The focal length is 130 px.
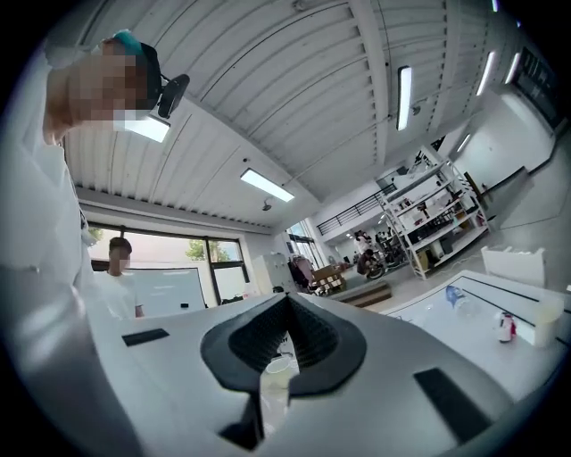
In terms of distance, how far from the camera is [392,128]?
2027 millimetres

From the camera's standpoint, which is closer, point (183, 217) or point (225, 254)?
point (183, 217)

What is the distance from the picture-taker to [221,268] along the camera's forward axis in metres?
2.83

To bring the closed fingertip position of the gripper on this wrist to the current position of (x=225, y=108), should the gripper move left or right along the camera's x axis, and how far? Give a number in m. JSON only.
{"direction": "left", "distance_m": 0.694}

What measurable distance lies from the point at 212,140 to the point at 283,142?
99.9 cm

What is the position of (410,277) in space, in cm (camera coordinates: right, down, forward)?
(287.9, 117.1, 242.6)

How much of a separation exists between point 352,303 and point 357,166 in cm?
324.4

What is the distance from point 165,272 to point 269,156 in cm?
221.4

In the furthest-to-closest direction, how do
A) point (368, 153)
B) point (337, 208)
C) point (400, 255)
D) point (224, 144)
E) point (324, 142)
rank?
point (337, 208), point (400, 255), point (368, 153), point (324, 142), point (224, 144)

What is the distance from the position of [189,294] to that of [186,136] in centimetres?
208.6

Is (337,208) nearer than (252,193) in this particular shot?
No

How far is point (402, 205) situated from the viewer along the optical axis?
2353mm

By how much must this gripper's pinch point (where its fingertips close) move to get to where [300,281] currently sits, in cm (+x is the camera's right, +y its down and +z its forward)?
(34.3, 150.5, 361.3)

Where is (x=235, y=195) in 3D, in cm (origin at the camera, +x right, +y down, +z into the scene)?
(-105.8, -62.5, 253.6)

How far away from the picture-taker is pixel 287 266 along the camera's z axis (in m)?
3.69

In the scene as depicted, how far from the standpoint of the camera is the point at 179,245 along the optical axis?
2328 mm

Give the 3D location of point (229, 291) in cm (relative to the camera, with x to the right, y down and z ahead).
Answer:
(-132.1, 143.9, 273.2)

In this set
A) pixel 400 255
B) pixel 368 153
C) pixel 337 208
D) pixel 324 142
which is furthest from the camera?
pixel 337 208

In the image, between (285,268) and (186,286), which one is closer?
(186,286)

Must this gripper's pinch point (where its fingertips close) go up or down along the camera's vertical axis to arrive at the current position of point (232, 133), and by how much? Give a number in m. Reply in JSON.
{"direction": "up", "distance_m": 1.103}

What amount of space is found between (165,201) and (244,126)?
6.085 ft

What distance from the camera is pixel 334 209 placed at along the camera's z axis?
5.44 metres

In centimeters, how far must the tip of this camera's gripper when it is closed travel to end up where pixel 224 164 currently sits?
219.6

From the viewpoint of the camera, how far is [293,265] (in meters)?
3.91

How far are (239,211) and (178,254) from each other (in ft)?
5.31

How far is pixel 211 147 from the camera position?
4.877 ft

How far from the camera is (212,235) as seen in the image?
2955mm
